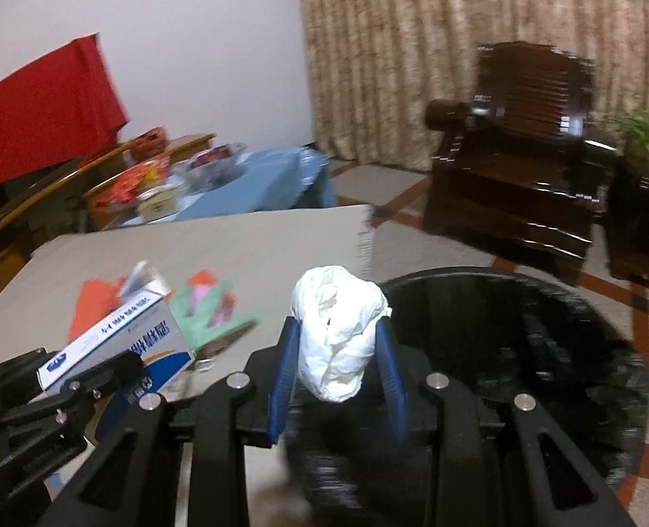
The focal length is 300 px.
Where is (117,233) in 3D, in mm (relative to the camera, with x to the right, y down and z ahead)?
(-610, -81, 712)

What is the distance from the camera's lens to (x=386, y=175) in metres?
2.094

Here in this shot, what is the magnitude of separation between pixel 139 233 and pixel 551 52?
6.549 feet

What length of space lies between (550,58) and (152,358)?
1.896 meters

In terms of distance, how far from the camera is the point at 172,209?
2.382 feet

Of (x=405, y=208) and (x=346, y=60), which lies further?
(x=346, y=60)

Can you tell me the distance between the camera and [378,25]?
162.4cm

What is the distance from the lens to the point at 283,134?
235.9 centimetres

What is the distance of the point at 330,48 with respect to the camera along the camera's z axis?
199.0 cm

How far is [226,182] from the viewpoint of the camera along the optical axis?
0.875 m

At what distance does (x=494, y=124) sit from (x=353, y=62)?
4.139ft

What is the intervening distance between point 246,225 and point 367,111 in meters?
1.962

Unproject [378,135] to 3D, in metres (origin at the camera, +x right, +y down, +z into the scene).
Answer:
(0.428, -1.023, 2.175)

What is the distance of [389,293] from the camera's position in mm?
335

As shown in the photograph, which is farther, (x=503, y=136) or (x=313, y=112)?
(x=313, y=112)

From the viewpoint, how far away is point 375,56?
180.0 cm
